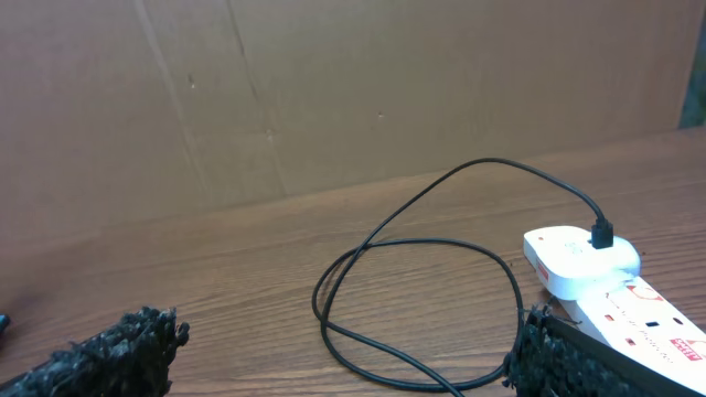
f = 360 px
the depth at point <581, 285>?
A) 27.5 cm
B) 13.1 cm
A
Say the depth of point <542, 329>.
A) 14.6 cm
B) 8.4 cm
B
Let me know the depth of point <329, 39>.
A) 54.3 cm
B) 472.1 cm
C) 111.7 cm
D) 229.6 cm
A
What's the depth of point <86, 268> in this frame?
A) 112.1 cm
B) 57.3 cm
B
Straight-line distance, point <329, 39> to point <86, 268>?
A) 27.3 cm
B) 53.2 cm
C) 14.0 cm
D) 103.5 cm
B
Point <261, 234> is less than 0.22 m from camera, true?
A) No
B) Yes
A
